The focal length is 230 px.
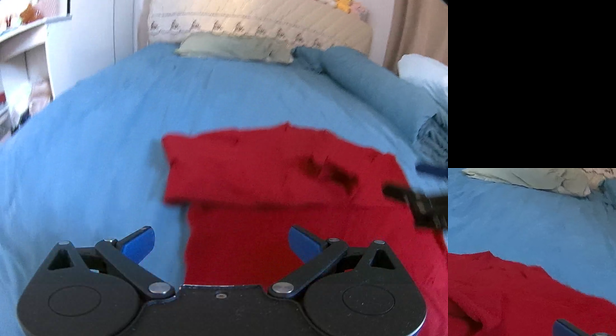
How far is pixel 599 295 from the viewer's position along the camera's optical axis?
0.420 metres

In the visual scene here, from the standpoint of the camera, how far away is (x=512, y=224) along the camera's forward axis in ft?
2.264

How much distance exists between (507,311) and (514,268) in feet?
0.450

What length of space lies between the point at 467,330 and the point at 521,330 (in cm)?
7.0

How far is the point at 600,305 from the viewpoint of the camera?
391 millimetres

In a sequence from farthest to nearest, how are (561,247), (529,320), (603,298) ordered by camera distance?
(561,247) > (603,298) > (529,320)

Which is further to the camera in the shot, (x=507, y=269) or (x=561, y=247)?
(x=561, y=247)

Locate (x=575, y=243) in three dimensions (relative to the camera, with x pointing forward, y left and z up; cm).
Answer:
(65.1, -12.4, 2.4)

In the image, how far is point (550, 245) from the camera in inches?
23.59

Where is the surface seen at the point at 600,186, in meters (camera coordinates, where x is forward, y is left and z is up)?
(1.402, -0.450, 0.416)

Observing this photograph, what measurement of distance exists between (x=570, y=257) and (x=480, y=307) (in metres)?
0.302

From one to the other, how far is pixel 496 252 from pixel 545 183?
2.704ft

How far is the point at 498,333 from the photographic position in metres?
0.274

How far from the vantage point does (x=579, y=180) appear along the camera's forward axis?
1321 mm

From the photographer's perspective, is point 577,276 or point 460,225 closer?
point 577,276

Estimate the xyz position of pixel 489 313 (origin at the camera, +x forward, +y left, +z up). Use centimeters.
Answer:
(30.2, 5.7, -8.4)

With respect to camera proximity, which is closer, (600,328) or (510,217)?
(600,328)

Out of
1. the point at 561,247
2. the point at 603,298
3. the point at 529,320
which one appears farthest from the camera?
the point at 561,247

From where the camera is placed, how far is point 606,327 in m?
0.335

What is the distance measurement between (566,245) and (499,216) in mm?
251

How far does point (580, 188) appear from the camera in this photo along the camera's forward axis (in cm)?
127.1

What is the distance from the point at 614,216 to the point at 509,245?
73.2cm

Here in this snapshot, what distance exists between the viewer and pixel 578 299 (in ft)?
1.289
